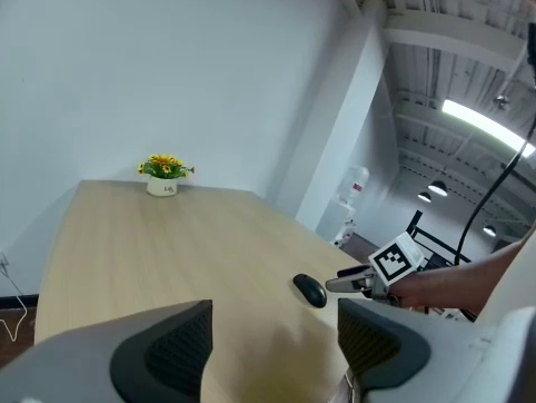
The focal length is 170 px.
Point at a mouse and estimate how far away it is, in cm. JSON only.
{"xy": [308, 290], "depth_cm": 41.9}
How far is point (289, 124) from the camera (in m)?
1.110
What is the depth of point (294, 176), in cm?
133.0
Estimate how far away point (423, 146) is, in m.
3.413
